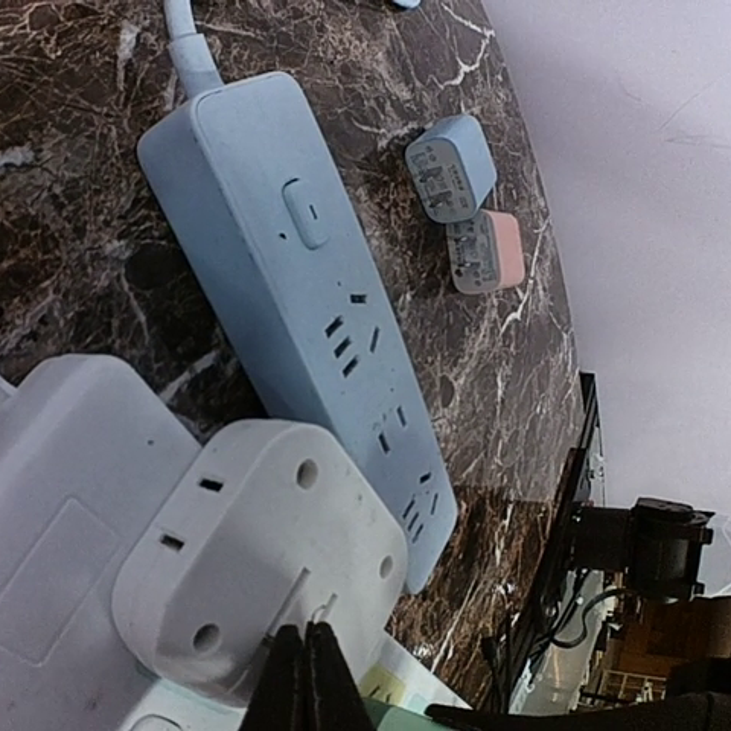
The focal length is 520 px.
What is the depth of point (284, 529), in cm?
9.3
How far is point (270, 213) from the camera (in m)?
0.120
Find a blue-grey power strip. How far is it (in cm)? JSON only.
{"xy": [239, 171], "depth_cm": 11.3}
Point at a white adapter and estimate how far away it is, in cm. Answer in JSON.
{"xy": [273, 536], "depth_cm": 9.1}
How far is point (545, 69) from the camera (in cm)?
41.0
